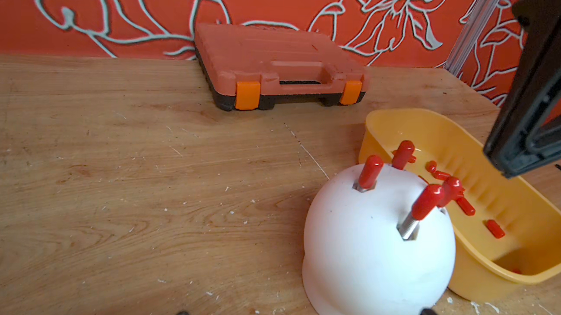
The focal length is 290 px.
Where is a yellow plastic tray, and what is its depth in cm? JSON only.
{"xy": [540, 248], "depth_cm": 33.0}
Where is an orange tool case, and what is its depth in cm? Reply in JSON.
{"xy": [264, 66], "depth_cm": 43.1}
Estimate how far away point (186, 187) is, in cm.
30.9
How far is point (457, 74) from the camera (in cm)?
87.6
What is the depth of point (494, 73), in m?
0.787
